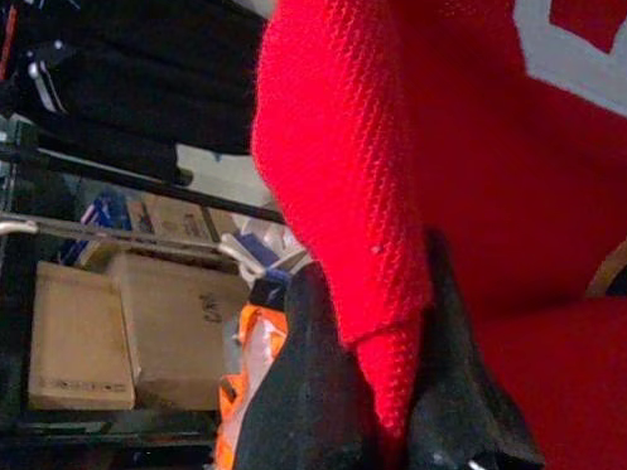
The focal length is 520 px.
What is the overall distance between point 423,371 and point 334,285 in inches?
0.59

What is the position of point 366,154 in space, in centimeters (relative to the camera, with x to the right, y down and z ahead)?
(0.6, -1.0, 6.1)

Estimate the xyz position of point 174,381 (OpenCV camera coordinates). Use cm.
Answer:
(-28.8, 30.4, 107.8)

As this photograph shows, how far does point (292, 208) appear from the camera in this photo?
71 mm

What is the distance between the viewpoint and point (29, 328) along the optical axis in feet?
3.525

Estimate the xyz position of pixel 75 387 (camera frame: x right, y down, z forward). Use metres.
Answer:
(-0.466, 0.299, 1.018)

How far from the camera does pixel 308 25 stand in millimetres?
64

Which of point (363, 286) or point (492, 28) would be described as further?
point (492, 28)

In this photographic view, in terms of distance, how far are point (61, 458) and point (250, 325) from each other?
434 millimetres

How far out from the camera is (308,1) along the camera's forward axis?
64 millimetres

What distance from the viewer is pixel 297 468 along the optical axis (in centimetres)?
5.5

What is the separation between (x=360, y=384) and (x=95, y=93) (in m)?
0.938

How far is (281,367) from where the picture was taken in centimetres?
6.5

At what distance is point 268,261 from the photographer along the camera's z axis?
129.4 cm

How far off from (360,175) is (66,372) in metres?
1.128

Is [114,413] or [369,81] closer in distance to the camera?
[369,81]

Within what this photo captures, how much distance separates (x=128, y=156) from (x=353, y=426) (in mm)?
991

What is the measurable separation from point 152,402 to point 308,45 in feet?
3.722

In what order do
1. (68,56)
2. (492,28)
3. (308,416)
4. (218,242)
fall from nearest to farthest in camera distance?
(308,416) → (492,28) → (68,56) → (218,242)

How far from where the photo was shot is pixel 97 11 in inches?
32.72

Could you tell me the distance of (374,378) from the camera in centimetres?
6.2

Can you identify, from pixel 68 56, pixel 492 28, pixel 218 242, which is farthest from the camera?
pixel 218 242
